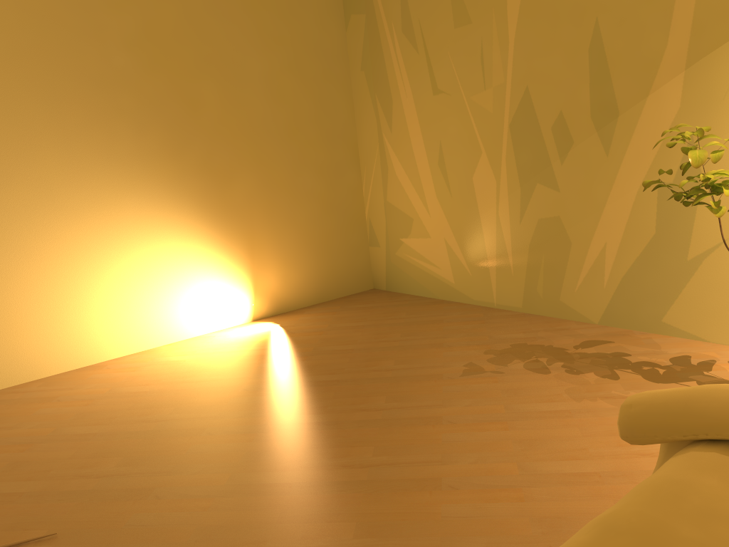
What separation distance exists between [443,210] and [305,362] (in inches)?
48.5

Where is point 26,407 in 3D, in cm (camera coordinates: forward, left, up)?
(256, 137, -54)

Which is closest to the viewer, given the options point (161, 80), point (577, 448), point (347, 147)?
point (577, 448)

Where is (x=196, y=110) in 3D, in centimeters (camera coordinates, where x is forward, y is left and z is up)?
(327, 87, 84)

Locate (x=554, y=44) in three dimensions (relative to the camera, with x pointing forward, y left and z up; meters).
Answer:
(2.71, -0.82, 0.98)

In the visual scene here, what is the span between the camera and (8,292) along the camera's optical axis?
2.82 metres

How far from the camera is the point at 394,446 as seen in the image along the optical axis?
1.87 m

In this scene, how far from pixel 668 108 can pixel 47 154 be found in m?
2.64

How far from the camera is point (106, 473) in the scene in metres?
1.90

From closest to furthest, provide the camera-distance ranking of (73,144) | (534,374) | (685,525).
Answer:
1. (685,525)
2. (534,374)
3. (73,144)

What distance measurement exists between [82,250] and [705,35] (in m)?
2.75

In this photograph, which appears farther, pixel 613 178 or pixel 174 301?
pixel 174 301

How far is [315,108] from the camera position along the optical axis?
146 inches

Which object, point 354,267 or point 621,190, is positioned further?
point 354,267

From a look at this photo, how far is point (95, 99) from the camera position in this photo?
117 inches

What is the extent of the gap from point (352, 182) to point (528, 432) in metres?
2.37

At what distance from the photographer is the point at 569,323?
289 cm

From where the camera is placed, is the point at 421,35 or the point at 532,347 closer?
the point at 532,347

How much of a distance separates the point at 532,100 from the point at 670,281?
1.00 metres

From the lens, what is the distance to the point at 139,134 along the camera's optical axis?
3.11m

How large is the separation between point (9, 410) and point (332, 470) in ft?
5.07

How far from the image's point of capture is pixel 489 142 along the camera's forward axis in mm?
3100

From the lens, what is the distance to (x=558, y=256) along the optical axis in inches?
115
